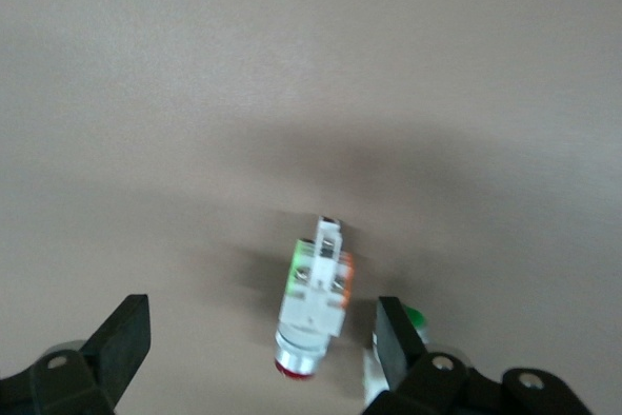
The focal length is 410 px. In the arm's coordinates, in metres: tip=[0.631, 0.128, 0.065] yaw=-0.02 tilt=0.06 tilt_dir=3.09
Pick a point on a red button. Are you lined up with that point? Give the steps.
Red button: at (315, 305)
Going straight down, the gripper lands at: (278, 263)
Gap right in the picture ≈ 0.020 m
Gap up in the picture ≈ -0.011 m
Picture right, in the arm's axes = (cos(yaw), sin(yaw)) = (cos(-0.02), sin(-0.02)) = (1.000, -0.020)
Picture up, in the arm's axes = (-sin(yaw), cos(yaw)) = (0.020, 1.000)
Move = gap right × picture right + gap up × picture up = 0.020 × (1.000, -0.020) + (-0.011) × (0.020, 1.000) = (0.020, -0.011) m
Target = tip + move = (0.631, 0.128) + (0.020, -0.011) = (0.651, 0.117) m
Distance to move = √(0.020² + (-0.011)²) = 0.023 m
Lined up (within 0.02 m)? 0.023 ≥ 0.02, so no
